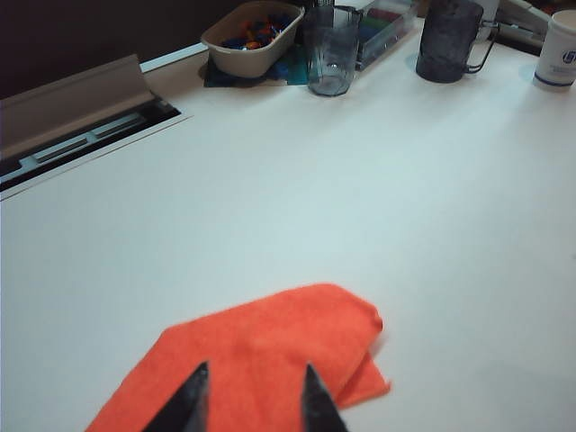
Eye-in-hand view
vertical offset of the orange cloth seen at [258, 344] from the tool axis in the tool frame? down 15.7 centimetres
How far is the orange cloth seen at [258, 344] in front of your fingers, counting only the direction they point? approximately 16.1 centimetres
